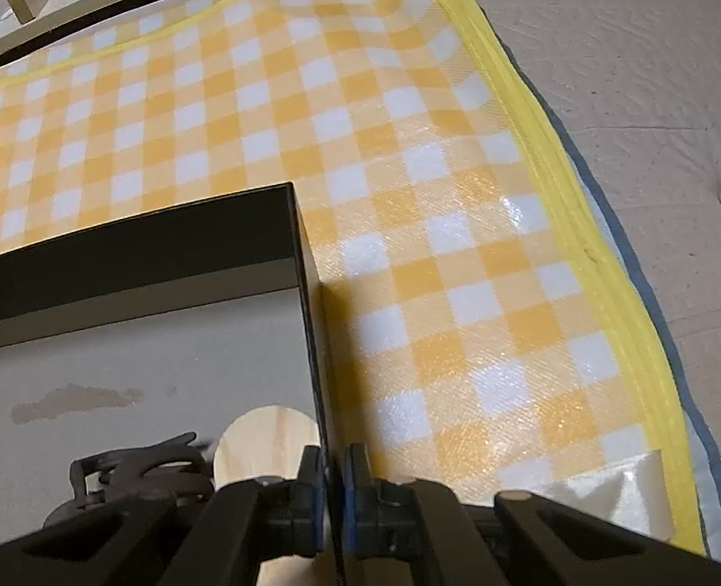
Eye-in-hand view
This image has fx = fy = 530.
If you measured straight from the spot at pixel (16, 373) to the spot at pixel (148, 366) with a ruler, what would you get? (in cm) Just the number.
8.0
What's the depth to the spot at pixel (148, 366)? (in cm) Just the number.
22.3
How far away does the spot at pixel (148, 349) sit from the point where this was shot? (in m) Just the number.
0.227
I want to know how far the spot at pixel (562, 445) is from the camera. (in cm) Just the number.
17.7
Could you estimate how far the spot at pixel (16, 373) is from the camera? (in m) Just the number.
0.227
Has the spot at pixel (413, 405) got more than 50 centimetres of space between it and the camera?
No.
